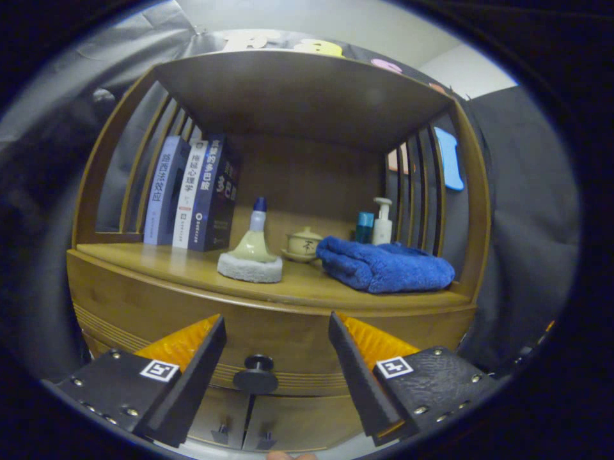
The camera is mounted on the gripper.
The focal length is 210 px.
> The spot at pixel (x=406, y=145) or the spot at pixel (x=323, y=386), which one's closer?
the spot at pixel (x=323, y=386)
> As seen in the photo, which lies farther from the camera: the spot at pixel (x=408, y=210) or the spot at pixel (x=363, y=101)?
the spot at pixel (x=408, y=210)
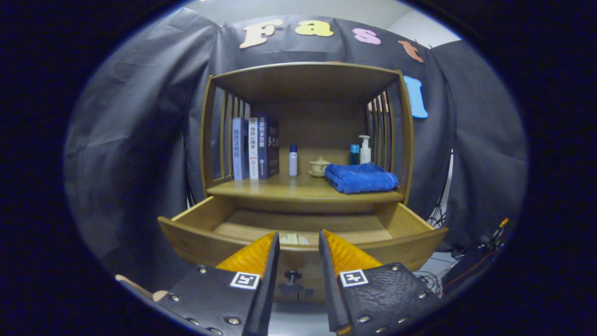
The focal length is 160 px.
> The spot at pixel (x=256, y=202) or the spot at pixel (x=317, y=144), which one's closer?
the spot at pixel (x=256, y=202)
> As seen in the photo, which lies farther from the camera: the spot at pixel (x=351, y=261) or the spot at pixel (x=284, y=144)?
the spot at pixel (x=284, y=144)
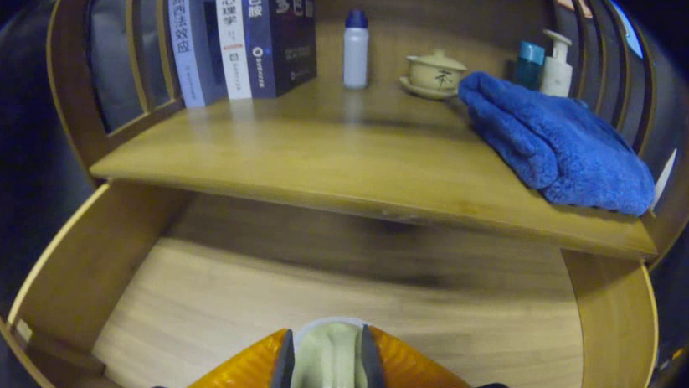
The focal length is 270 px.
> The spot at pixel (x=449, y=212) or the spot at pixel (x=256, y=290), which one's closer?
the spot at pixel (x=449, y=212)
> As seen in the photo, which lies farther from the camera: the spot at pixel (x=355, y=192) or the spot at pixel (x=258, y=97)?
the spot at pixel (x=258, y=97)
